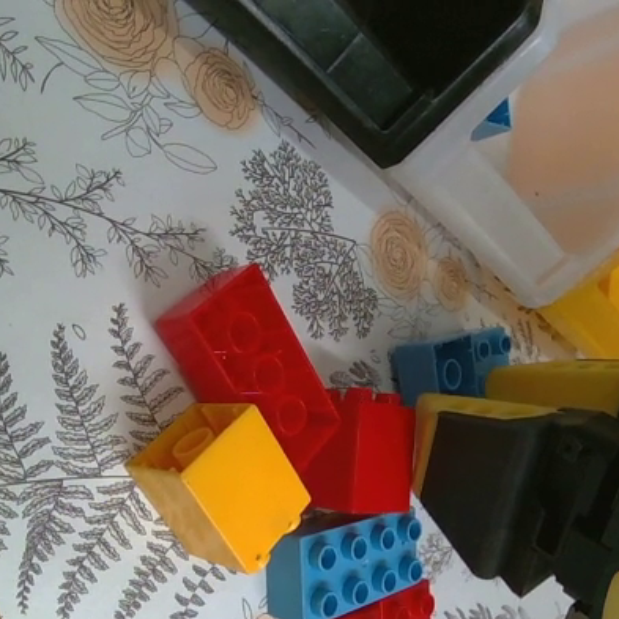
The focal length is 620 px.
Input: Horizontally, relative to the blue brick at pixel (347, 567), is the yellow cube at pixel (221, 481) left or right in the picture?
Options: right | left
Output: left
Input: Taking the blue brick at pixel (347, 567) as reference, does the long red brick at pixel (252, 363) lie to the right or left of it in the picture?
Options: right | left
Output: left
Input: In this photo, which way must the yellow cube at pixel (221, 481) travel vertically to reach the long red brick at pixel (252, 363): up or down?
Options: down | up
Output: up
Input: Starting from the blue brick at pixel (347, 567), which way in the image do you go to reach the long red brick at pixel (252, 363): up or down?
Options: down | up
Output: up
